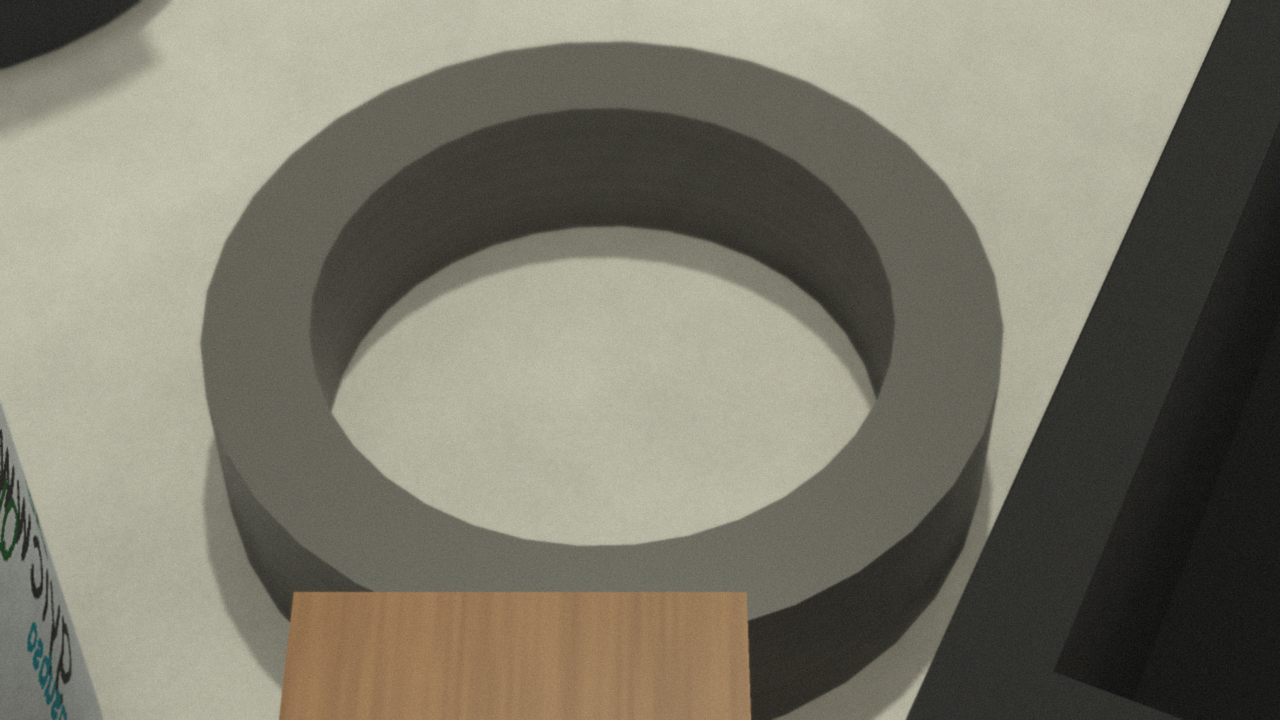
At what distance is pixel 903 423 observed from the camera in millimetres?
297

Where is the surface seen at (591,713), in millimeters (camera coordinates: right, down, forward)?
(-5, 34, 232)

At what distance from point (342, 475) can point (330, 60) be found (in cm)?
10.5

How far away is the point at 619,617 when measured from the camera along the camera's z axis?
0.239 meters

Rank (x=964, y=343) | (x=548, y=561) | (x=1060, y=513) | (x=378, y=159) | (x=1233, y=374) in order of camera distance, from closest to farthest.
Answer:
(x=1060, y=513), (x=1233, y=374), (x=548, y=561), (x=964, y=343), (x=378, y=159)

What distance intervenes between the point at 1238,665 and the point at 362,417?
0.398ft

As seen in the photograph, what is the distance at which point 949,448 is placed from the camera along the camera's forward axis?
0.964 ft

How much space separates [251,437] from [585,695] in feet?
0.260

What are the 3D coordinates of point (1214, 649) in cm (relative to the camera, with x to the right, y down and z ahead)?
(7.2, 3.7, 30.0)

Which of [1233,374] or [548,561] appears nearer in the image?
[1233,374]

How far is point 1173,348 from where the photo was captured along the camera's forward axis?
0.583 feet

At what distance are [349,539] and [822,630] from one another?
2.28 inches

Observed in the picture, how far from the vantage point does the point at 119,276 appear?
346mm

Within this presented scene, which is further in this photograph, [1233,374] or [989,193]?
[989,193]

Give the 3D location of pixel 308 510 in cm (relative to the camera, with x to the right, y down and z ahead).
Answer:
(-4.0, 1.8, 28.8)

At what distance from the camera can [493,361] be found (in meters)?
0.335

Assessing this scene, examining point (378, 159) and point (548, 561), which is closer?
point (548, 561)

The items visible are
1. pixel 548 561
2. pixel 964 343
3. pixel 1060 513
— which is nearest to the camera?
pixel 1060 513

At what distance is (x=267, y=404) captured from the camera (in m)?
0.299

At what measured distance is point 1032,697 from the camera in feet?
0.518

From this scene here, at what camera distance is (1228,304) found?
0.690 ft

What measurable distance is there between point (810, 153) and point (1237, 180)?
0.141 metres

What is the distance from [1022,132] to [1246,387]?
7.2cm
